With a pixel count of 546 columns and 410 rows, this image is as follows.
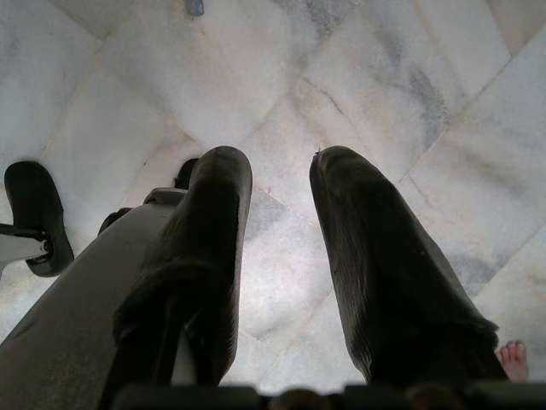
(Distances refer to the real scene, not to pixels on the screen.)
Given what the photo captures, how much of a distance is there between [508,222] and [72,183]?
0.870m

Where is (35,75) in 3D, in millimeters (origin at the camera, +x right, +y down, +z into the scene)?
(-384, -204, 560)

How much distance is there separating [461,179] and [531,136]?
17.5 centimetres

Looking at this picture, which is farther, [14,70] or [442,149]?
[442,149]

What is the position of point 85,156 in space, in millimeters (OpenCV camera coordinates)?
(-320, -76, 593)

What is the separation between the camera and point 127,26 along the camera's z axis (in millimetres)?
567

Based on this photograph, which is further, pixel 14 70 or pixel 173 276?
pixel 14 70

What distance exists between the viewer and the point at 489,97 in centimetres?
67.9

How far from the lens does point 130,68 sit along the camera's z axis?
577 millimetres

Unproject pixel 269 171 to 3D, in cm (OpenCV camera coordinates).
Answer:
(-0.3, -5.5, 63.9)

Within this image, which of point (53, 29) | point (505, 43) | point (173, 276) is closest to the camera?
point (173, 276)

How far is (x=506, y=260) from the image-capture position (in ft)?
2.453

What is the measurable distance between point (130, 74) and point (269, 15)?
0.258m

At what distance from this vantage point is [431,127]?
0.672 m

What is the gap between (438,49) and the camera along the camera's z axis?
2.125ft

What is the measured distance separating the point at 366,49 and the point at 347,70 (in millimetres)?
52

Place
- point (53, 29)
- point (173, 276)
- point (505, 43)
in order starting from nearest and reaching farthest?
point (173, 276) < point (53, 29) < point (505, 43)

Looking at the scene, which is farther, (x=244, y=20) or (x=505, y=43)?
(x=505, y=43)

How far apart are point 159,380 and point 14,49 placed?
26.78 inches

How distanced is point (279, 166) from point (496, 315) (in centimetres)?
60.1

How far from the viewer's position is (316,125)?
63.7 cm

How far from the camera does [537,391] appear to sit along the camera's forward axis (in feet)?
0.181

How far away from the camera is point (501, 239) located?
738 mm
